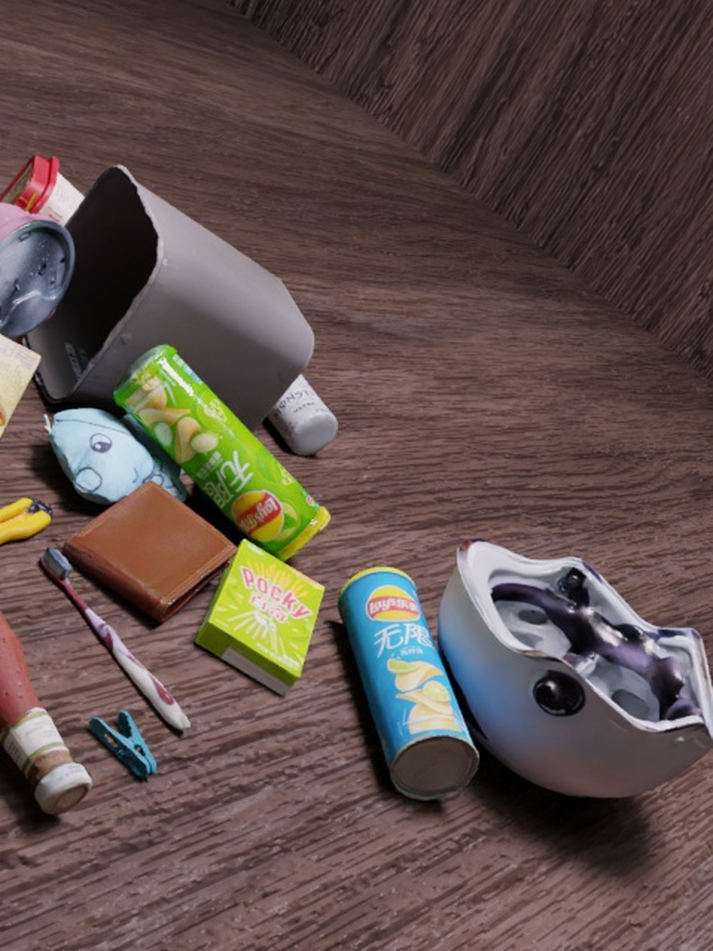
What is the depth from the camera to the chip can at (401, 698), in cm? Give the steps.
Opposite edges: (358, 572), (445, 798)
True size parallel to the image plane ~ 19.9 cm
Size in the image = sqrt((445 - 358)**2 + (798 - 572)**2) = 242 px
Focal length ~ 1370 px
Depth = focal length * true size / size in the image = 1370 * 19.9 / 242 = 112.7 cm
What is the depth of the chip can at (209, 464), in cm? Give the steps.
Opposite edges: (133, 365), (305, 545)
True size parallel to the image plane ~ 22.2 cm
Size in the image = sqrt((305 - 133)**2 + (545 - 365)**2) = 249 px
Depth = focal length * true size / size in the image = 1370 * 22.2 / 249 = 122.1 cm
